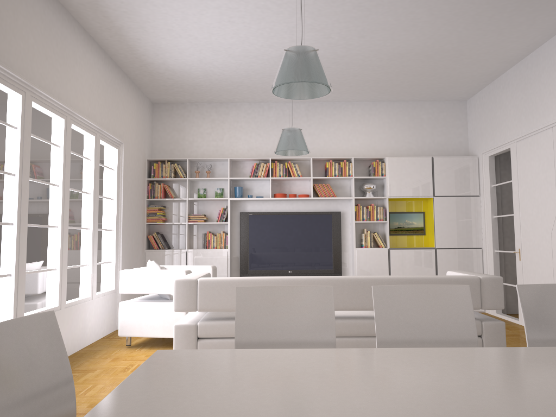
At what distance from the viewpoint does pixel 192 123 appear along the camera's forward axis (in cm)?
820

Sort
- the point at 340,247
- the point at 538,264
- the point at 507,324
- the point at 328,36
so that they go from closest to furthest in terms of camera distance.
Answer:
the point at 328,36 < the point at 538,264 < the point at 507,324 < the point at 340,247

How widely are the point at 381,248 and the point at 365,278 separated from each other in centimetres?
394

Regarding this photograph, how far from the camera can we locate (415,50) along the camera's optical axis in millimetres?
6004

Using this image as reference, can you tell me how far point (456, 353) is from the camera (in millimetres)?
1802

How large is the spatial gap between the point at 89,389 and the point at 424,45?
16.8 feet

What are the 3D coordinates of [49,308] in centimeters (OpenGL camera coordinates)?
(-213, -103, -448)

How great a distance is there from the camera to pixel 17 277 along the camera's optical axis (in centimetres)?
393

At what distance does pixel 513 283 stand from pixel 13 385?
7.56m

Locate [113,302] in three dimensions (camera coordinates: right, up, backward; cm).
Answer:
(-212, -134, -620)

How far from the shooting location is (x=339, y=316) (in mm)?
3947

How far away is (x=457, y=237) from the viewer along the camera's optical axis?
7643 mm

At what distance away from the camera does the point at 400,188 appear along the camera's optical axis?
7712mm

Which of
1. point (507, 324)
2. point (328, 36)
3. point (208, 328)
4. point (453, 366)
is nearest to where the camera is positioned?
point (453, 366)

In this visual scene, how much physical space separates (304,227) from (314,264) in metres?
0.62

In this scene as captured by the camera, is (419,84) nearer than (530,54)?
No

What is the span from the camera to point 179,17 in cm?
507

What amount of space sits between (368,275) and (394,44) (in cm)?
354

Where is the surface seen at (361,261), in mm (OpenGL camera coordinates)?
(1326, -996, -7610)

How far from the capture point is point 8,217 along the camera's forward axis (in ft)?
12.8

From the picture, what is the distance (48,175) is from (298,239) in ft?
13.9

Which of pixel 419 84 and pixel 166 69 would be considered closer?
pixel 166 69

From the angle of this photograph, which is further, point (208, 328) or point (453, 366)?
point (208, 328)
